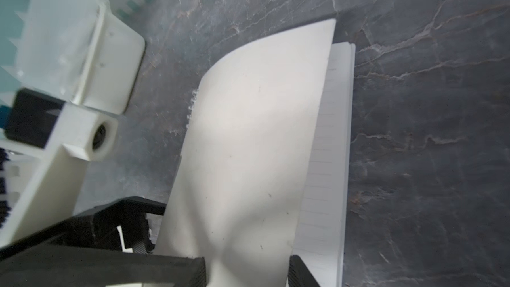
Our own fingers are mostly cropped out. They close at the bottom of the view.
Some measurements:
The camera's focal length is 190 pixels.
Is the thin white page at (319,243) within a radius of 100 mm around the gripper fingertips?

yes

